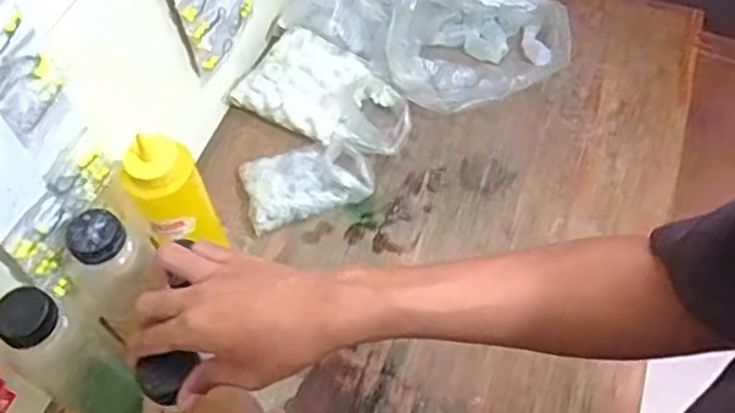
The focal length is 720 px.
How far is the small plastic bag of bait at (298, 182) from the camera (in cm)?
75.7
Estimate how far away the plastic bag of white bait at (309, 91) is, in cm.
81.2
